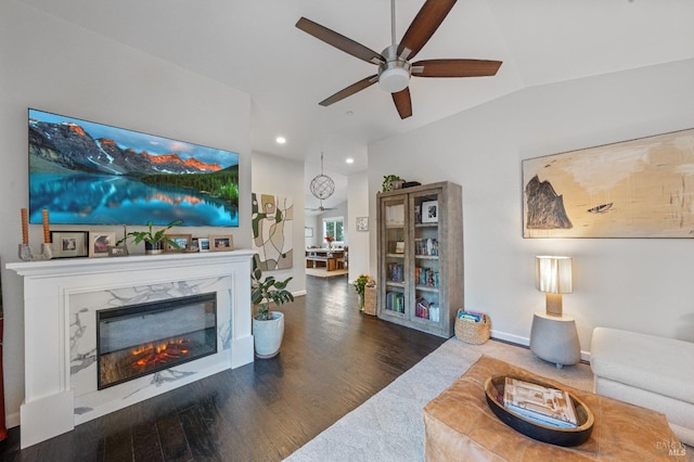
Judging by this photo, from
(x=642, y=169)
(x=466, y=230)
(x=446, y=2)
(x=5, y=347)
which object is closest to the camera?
(x=446, y=2)

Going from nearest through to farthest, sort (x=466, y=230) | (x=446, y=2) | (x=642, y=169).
(x=446, y=2), (x=642, y=169), (x=466, y=230)

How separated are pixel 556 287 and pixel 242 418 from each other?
3.02 metres

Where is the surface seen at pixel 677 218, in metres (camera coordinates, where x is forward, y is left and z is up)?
(2.17, -2.83, 0.11)

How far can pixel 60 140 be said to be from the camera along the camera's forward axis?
187 cm

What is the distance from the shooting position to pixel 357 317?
3.98 m

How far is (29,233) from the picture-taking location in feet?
5.85

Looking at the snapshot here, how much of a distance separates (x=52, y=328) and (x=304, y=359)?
6.34 feet

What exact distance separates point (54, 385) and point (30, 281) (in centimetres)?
72

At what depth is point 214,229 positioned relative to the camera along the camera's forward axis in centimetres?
267

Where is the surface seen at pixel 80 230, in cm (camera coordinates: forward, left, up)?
(195, 205, 0)

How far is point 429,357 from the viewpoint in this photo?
2.69 metres

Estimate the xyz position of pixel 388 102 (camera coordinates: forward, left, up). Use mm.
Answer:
(3150, -521, 1604)

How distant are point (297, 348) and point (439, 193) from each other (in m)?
2.59

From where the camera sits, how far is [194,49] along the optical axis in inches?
89.4

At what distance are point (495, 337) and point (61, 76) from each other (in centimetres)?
491

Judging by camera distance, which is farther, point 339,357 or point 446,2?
point 339,357

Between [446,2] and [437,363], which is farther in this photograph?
[437,363]

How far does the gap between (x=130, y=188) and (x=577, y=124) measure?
4.33 metres

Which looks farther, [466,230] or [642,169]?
[466,230]

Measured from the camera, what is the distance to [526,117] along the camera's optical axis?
9.58 ft

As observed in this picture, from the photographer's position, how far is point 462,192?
11.3ft

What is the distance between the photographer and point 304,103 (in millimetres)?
3160
